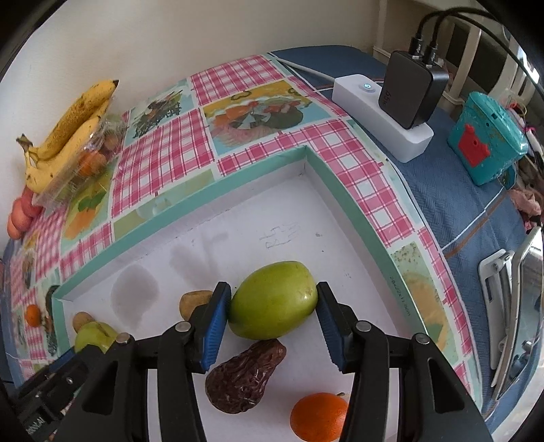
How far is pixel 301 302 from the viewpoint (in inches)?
3.72

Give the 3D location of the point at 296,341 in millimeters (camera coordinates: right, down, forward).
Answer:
(16, 67, 117)

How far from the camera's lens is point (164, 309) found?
13.3 centimetres

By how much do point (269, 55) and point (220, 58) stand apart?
0.085 m

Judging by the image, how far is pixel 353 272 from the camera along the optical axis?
0.418 ft

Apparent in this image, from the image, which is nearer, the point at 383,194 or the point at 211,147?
the point at 383,194

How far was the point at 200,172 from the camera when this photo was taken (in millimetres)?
166

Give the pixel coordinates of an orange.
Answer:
[319, 416]

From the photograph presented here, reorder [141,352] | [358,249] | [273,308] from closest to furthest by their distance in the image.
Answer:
[141,352]
[273,308]
[358,249]

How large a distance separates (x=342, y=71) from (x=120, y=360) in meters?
0.367

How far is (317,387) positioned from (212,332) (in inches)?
3.22

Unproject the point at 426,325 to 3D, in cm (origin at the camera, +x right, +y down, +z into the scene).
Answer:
(11.3, 6.7, 11.0)

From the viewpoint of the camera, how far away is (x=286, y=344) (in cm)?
11.7

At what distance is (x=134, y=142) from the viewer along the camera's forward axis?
21.8 cm

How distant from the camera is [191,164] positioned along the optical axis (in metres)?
0.170

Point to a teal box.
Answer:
(486, 143)

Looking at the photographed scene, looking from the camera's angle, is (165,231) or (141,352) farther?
(165,231)

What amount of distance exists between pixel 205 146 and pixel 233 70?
0.182 metres

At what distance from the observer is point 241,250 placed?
14.2 centimetres

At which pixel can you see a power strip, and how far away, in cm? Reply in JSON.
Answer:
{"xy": [380, 125], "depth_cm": 15.5}
